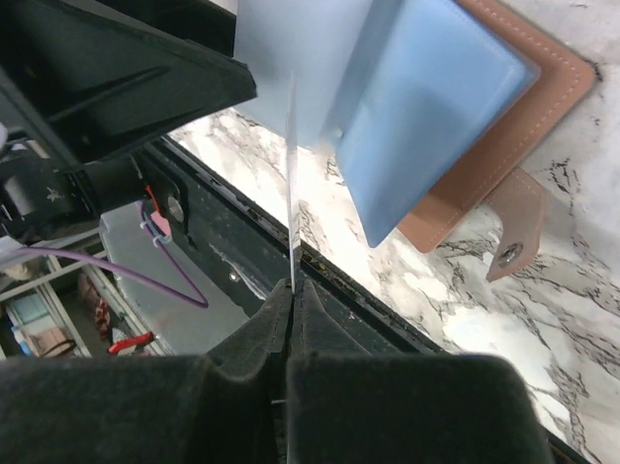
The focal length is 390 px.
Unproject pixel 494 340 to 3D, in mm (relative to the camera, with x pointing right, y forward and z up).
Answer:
(95, 195, -55)

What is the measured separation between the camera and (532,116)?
138 millimetres

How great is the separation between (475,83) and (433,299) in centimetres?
12.5

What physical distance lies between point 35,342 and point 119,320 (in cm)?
45.7

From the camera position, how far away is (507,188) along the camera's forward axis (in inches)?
6.15

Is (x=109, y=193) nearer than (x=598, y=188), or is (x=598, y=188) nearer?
(x=598, y=188)

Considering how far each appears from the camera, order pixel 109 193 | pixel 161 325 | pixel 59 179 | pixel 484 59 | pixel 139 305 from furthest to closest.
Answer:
1. pixel 139 305
2. pixel 161 325
3. pixel 109 193
4. pixel 59 179
5. pixel 484 59

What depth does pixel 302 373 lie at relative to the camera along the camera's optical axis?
0.106ft

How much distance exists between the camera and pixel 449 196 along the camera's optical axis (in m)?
0.171

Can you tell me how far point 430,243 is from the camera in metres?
0.190

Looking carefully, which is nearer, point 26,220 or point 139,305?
point 26,220

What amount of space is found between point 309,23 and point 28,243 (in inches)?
14.43

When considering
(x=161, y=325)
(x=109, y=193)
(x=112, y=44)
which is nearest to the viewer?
(x=112, y=44)

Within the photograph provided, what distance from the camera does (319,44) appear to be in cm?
15.9

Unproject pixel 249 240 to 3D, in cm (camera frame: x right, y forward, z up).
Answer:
(-5.4, 34.7, -0.8)

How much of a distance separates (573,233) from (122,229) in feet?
2.225

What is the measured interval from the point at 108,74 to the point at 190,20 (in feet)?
0.208

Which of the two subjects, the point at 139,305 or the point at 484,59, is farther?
the point at 139,305

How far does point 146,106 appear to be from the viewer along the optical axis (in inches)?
6.33

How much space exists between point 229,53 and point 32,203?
0.903 feet

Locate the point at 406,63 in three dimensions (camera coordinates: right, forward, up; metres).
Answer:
(0.038, 0.150, 0.065)

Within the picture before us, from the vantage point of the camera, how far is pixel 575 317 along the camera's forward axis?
16.0 cm

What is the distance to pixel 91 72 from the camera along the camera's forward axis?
14.8cm
